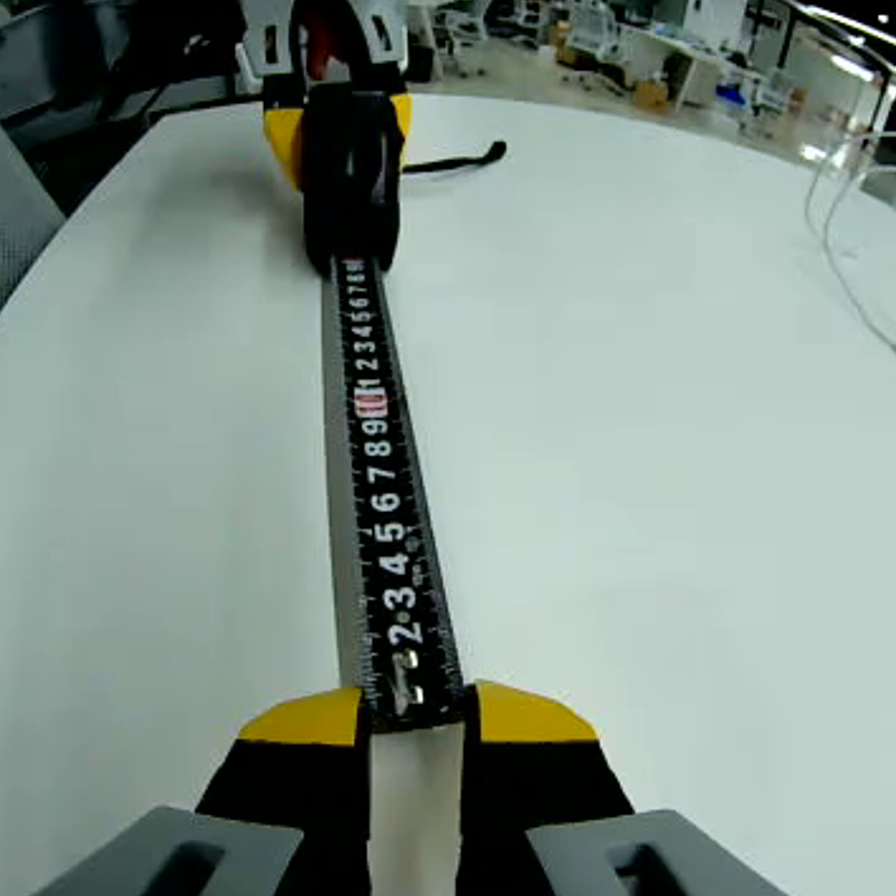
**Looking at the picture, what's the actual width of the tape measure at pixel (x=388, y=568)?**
2.7 centimetres.

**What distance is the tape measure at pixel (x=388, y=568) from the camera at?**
13.8 centimetres.

